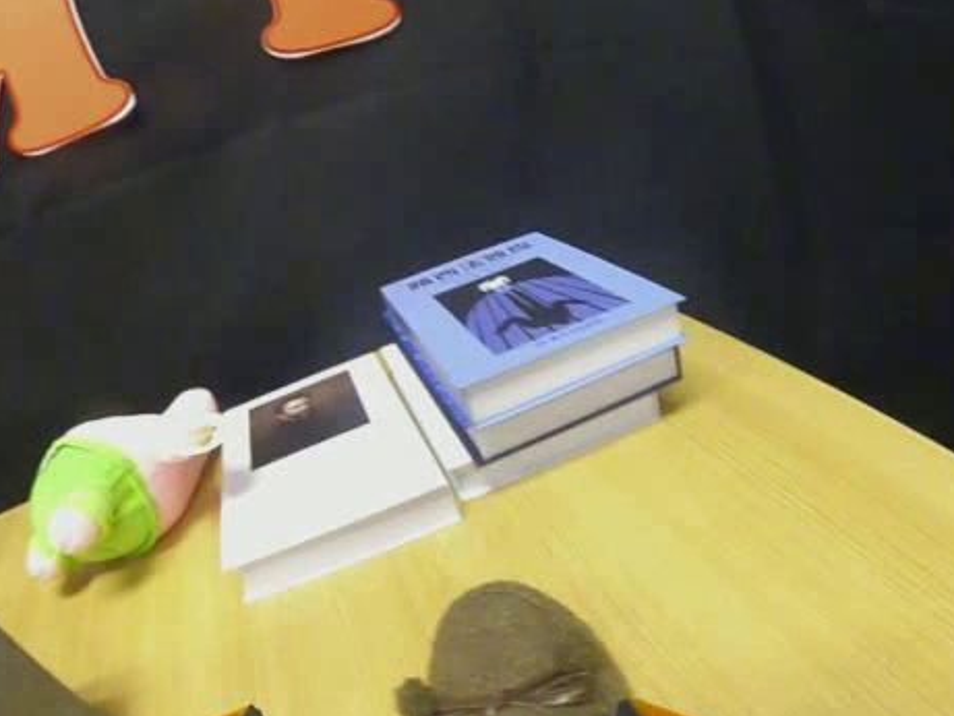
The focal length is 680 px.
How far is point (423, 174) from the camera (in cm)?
73.9
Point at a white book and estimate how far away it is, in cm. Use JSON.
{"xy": [332, 495], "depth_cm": 45.4}
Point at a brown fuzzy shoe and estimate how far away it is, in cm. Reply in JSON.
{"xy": [508, 712], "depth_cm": 20.4}
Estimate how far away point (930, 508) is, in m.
0.297
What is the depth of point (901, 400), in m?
0.794
